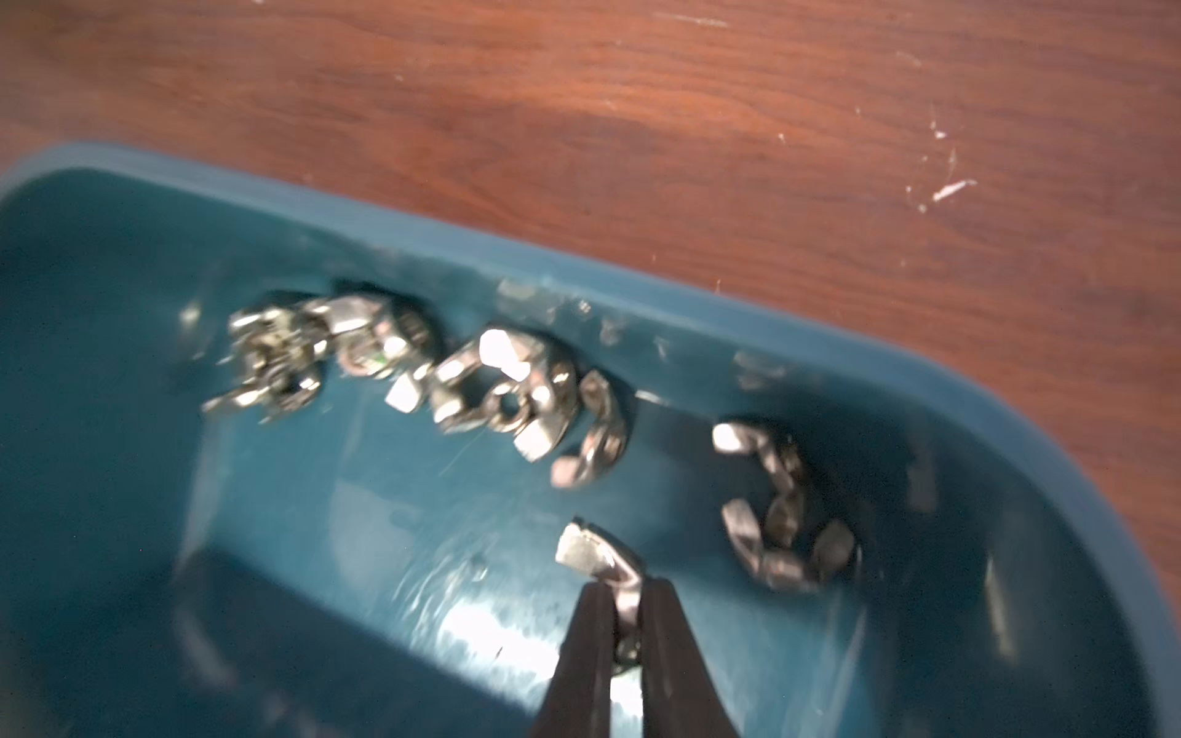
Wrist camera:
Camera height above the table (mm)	130
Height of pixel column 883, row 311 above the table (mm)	0
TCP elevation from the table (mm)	33
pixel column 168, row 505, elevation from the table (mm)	17
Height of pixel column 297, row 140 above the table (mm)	0
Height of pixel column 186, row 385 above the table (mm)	20
